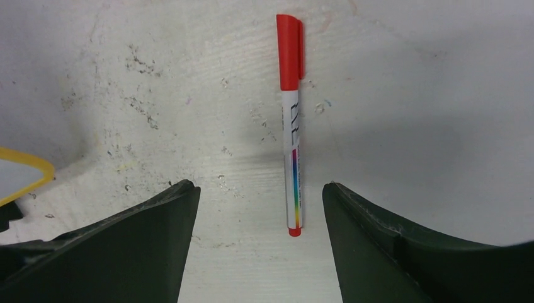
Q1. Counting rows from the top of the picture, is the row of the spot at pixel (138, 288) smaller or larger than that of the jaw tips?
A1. larger

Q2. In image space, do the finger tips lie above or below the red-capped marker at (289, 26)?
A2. below

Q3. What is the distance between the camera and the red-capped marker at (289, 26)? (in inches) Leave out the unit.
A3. 5.9

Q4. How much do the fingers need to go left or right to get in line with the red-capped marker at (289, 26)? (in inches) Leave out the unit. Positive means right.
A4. 0.7

